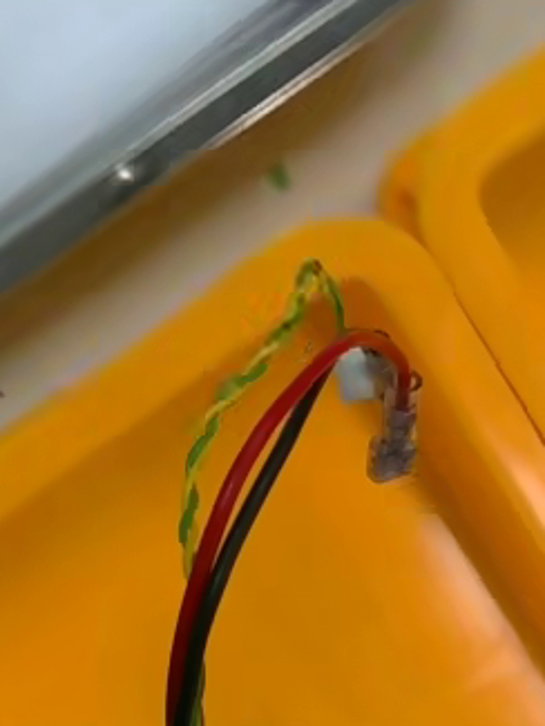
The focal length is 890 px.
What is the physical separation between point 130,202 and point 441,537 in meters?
0.15

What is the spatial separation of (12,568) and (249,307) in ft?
0.44

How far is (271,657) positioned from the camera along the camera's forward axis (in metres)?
0.30

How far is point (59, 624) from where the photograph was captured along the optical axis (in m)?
0.29

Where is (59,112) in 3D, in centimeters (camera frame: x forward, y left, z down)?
(26.0, 6.3, -7.3)

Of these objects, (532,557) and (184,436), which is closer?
(532,557)

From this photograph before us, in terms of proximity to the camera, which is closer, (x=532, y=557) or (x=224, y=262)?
(x=532, y=557)

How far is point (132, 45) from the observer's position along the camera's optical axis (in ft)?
0.85

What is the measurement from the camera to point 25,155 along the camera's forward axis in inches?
10.26

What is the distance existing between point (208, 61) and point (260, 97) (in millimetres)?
32

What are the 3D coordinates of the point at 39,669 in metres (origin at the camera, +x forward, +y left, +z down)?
(0.289, 0.080, 0.105)

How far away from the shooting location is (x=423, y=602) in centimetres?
30.4

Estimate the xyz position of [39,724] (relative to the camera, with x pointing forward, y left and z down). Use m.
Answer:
(0.293, 0.081, 0.126)

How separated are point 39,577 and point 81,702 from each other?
49 mm

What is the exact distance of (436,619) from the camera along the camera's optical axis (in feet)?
1.00

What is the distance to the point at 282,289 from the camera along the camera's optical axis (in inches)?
8.40

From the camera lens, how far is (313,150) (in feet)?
0.90

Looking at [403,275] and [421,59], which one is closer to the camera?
[403,275]

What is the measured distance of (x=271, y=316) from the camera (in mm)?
214

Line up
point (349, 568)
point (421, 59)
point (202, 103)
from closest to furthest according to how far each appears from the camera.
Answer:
1. point (202, 103)
2. point (421, 59)
3. point (349, 568)

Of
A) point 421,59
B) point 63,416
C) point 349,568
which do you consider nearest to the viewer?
point 63,416
